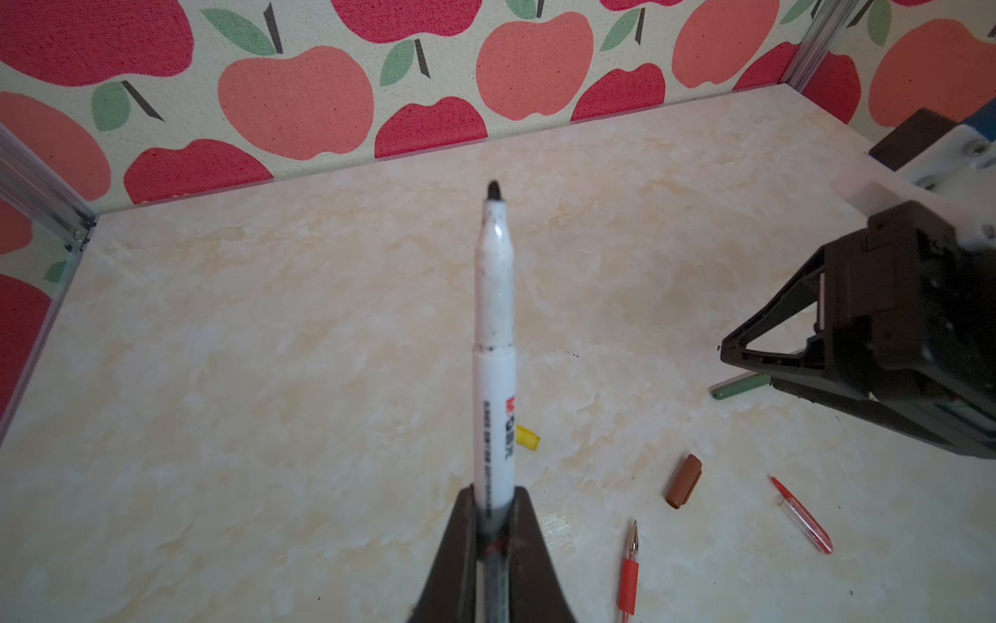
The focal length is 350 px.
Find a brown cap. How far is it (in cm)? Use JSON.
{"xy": [686, 476], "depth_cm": 28.3}
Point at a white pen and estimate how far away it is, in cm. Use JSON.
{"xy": [493, 254], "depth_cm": 7.3}
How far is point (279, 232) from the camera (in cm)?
44.0
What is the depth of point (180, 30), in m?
0.385
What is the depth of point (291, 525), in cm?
27.2
